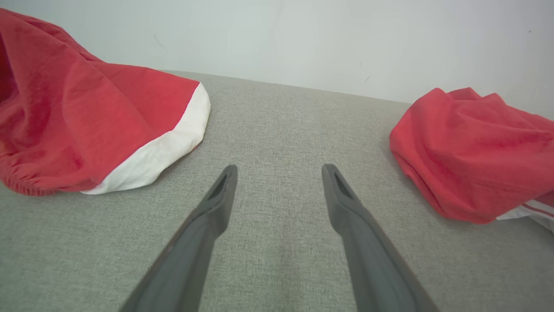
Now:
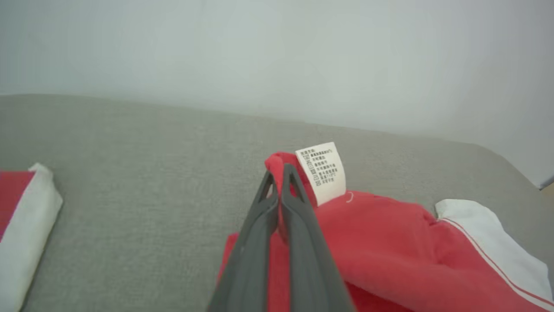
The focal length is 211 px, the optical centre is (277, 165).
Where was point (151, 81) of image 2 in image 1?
[234, 71]
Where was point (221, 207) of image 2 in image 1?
[310, 118]
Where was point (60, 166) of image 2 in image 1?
hidden
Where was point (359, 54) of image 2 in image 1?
[402, 45]
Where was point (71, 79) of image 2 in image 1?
[177, 69]
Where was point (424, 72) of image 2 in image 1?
[463, 60]
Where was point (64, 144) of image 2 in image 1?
hidden
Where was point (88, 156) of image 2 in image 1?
[215, 91]
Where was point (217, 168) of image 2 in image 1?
[302, 103]
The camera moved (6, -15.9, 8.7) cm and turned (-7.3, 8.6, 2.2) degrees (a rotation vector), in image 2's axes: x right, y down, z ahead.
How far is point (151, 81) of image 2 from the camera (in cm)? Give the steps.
Same point in image 1: (234, 71)
Lens distortion: small
Corrected for the turn = (234, 71) rotated by (7.3, -8.6, -2.2) degrees = (191, 34)
Shift in y = 34 − 81 = -47 px
Pixels from centre = 34 − 165 = -131 px
Depth = (focal length × move down − pixels from centre × move ahead) / shift = (211 × (-15.9) − (-131) × 8.7) / (-47) = (-3354.9 − (-1139.7)) / (-47) = -2215.2 / (-47) = 47.1 cm
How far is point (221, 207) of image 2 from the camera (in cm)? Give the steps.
Same point in image 1: (310, 118)
Lens distortion: small
Corrected for the turn = (310, 118) rotated by (7.3, -8.6, -2.2) degrees = (276, 89)
Shift in y = 89 − 207 = -118 px
Pixels from centre = 89 − 165 = -76 px
Depth = (focal length × move down − pixels from centre × move ahead) / shift = (211 × (-15.9) − (-76) × 8.7) / (-118) = (-3354.9 − (-661.2)) / (-118) = -2693.7 / (-118) = 22.8 cm
